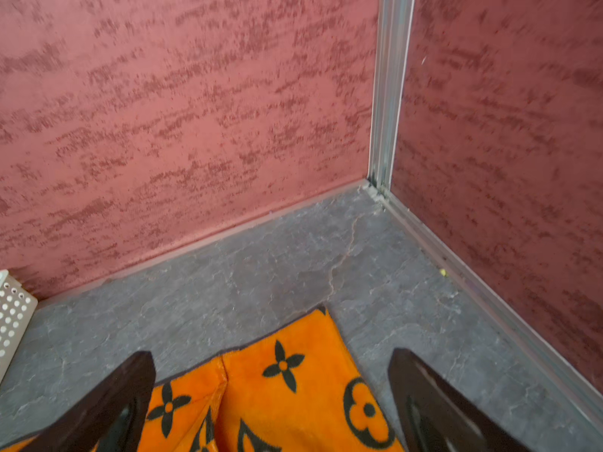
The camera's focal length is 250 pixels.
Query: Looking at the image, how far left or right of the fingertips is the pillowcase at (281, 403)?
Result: Right 1.5 cm.
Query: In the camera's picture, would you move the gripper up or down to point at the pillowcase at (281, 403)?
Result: Down.
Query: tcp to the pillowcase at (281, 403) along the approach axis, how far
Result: About 11.4 cm.
